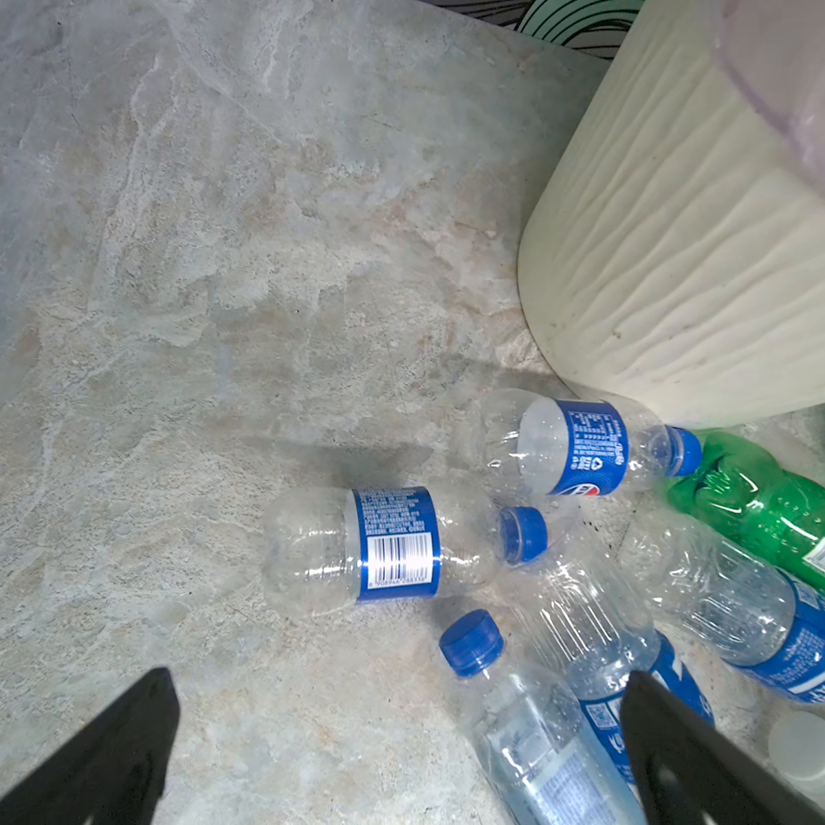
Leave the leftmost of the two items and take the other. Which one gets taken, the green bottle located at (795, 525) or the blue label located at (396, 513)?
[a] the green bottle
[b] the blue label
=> [a]
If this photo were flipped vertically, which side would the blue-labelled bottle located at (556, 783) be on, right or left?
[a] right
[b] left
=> [a]
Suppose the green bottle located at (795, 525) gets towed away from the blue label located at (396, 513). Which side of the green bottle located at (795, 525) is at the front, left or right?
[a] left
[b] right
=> [b]
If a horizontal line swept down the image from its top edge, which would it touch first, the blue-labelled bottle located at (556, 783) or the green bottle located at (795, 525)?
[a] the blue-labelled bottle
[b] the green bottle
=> [b]
